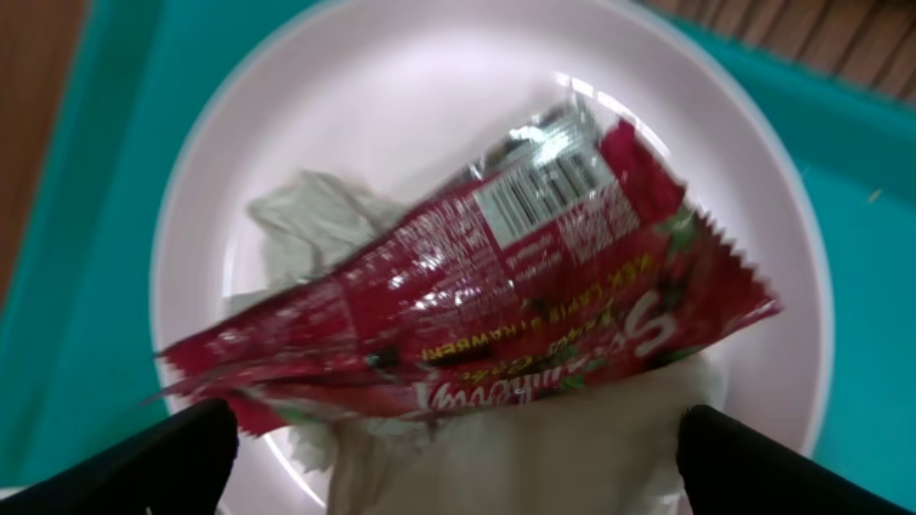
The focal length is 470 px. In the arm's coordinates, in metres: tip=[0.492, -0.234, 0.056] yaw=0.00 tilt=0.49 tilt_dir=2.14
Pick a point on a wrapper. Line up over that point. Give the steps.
Wrapper: pixel (551, 279)
Going straight down, the gripper lands at: (476, 395)
Offset right in the picture ≈ 0.017 m
Offset up in the picture ≈ 0.028 m
Picture right, in the arm's axes = (cos(yaw), sin(yaw)) = (cos(0.00), sin(0.00)) = (1.000, 0.000)
Picture up, in the arm's axes = (-sin(yaw), cos(yaw)) = (0.000, 1.000)
Move = offset right × picture right + offset up × picture up = 0.017 × (1.000, 0.000) + 0.028 × (0.000, 1.000) = (0.017, 0.028) m
Goal = tip + move = (0.492, -0.234) + (0.017, 0.028) = (0.509, -0.206) m
Length of the move = √(0.017² + 0.028²) = 0.033 m
Lined up already (within 0.02 m)? 0.033 ≥ 0.02, so no
